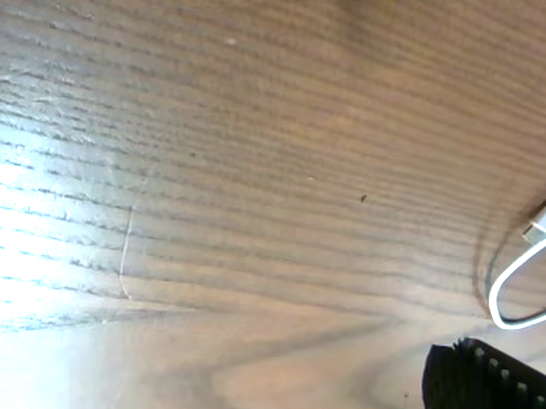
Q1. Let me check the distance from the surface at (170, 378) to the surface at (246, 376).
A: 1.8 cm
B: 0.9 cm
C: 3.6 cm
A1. C

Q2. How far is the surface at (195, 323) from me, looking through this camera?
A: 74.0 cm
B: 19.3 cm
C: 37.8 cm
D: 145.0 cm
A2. B

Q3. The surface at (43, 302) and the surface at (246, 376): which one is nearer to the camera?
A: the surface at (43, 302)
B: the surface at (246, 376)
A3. A

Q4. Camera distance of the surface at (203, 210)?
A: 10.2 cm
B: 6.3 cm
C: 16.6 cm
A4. C

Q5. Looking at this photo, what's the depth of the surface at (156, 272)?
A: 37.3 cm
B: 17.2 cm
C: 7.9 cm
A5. B

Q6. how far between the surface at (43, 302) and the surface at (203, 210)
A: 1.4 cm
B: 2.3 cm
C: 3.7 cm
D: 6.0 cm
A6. D

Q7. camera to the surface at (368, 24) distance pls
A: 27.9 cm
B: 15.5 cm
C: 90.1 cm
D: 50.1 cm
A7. B

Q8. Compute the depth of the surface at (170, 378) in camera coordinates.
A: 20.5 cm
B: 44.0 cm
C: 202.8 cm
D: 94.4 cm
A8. A

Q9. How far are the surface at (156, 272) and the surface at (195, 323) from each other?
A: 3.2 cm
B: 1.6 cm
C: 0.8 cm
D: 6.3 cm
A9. A

